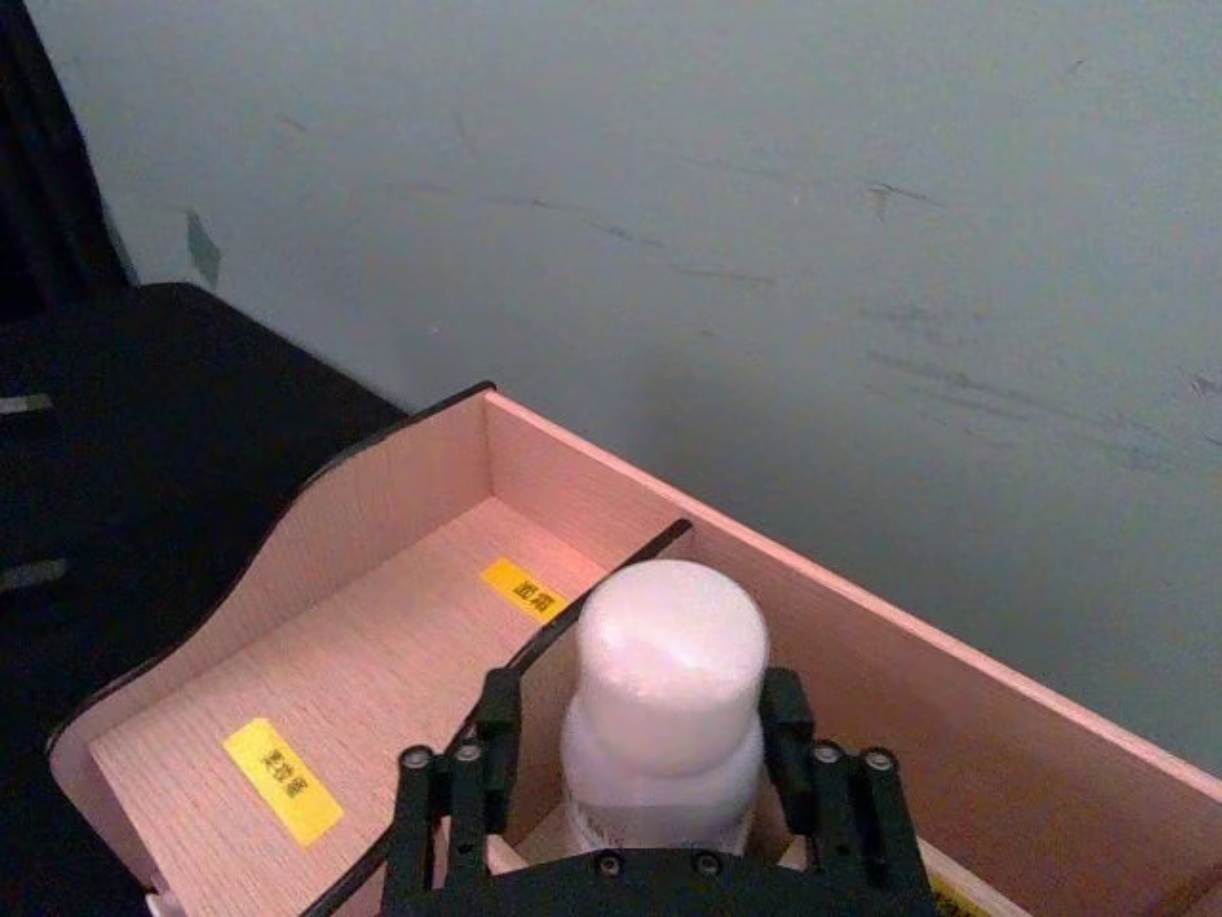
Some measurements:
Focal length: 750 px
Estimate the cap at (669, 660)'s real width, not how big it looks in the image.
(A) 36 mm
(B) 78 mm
(A)
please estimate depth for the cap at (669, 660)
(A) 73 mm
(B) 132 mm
(B)
